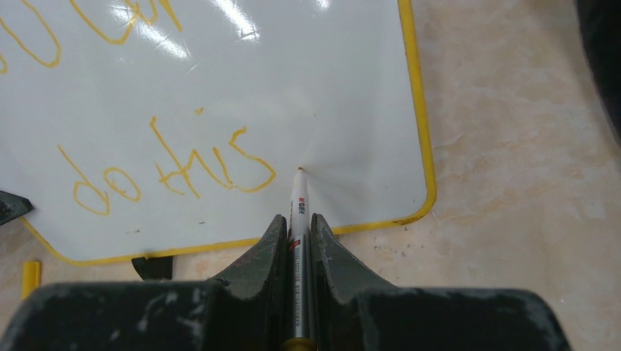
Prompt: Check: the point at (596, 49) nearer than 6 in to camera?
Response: nope

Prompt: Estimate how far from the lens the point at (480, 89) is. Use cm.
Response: 27.5 cm

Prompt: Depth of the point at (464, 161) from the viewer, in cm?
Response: 25.6 cm

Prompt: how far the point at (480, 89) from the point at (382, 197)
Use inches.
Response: 5.9 in

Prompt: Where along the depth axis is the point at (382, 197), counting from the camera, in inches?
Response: 8.3 in

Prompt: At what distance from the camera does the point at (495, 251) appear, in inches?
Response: 8.9 in

